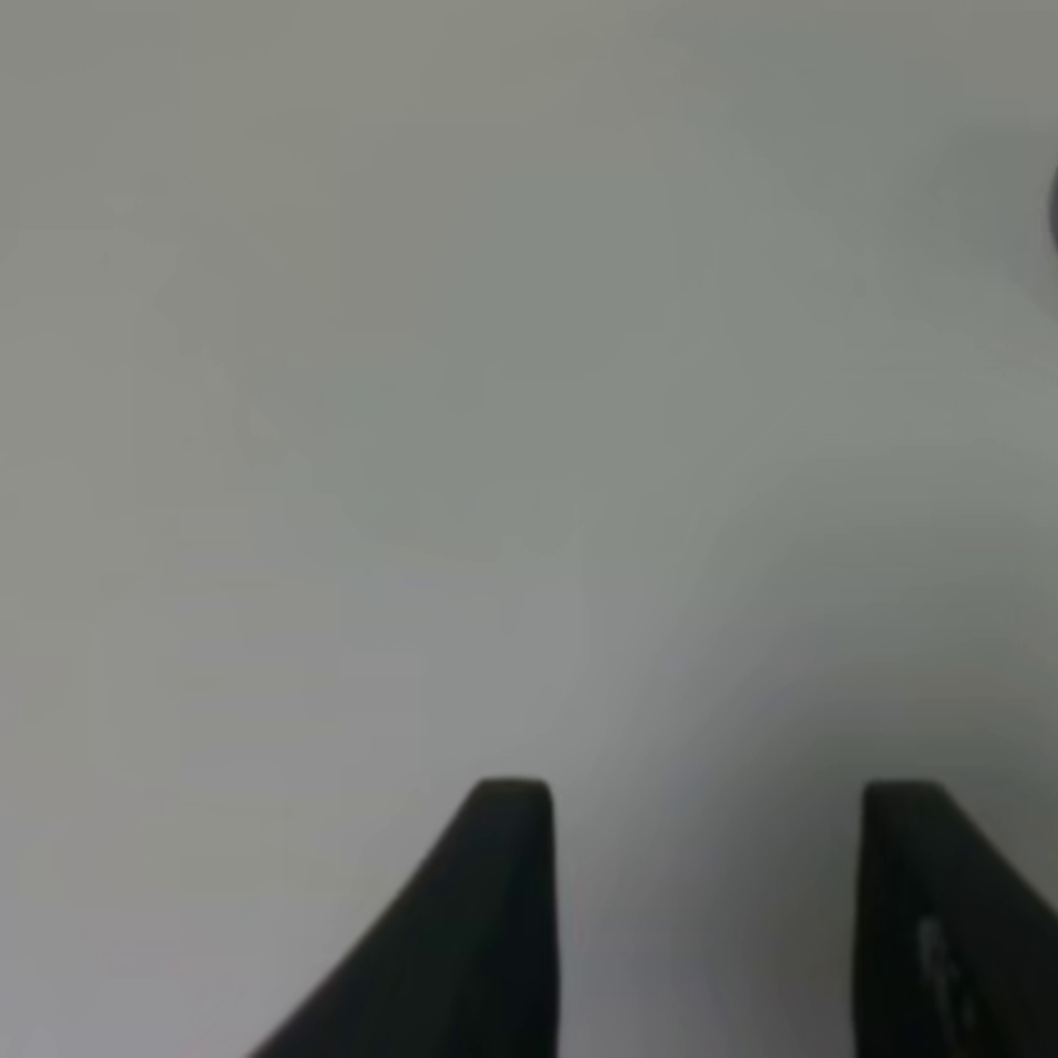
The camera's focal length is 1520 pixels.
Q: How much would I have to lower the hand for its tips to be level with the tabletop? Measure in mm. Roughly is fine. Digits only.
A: 226
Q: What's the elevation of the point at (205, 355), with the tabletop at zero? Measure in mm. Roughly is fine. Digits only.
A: 0
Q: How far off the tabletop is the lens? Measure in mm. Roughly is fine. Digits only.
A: 346
